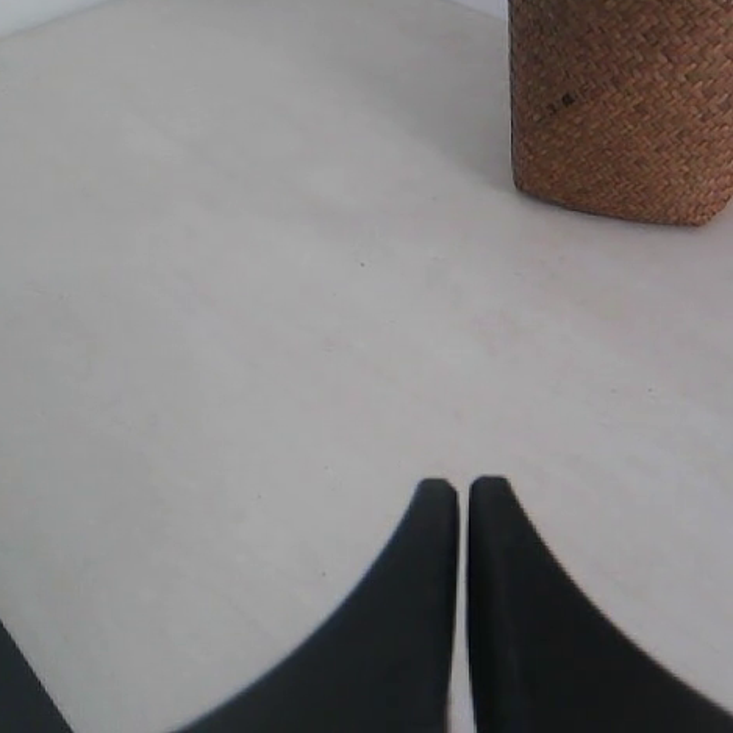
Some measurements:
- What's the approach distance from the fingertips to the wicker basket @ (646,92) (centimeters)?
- Approximately 41.1 cm.
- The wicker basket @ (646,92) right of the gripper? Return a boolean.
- true
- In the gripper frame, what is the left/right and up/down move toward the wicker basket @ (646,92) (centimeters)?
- Right by 11.7 cm, up by 3.9 cm.
